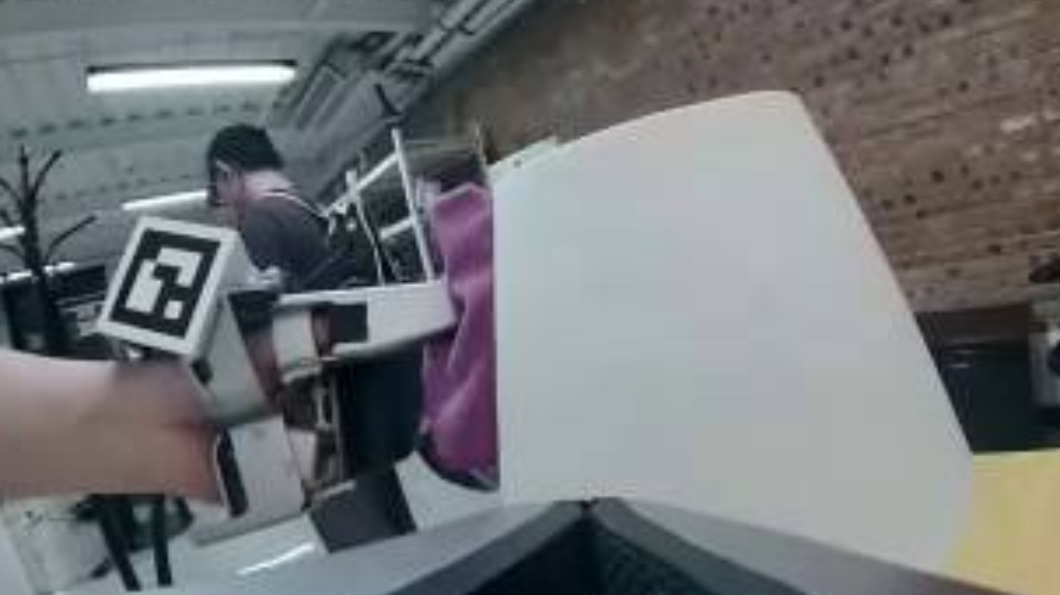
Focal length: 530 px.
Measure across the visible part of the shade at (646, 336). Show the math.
Real span ≈ 15.5 cm
Edges: (499, 341), (915, 328)
Span in pixels = sqrt((915 - 499)^2 + (341 - 328)^2) = 416 px
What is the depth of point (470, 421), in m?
0.237
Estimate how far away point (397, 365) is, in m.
0.273
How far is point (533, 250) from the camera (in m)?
0.190
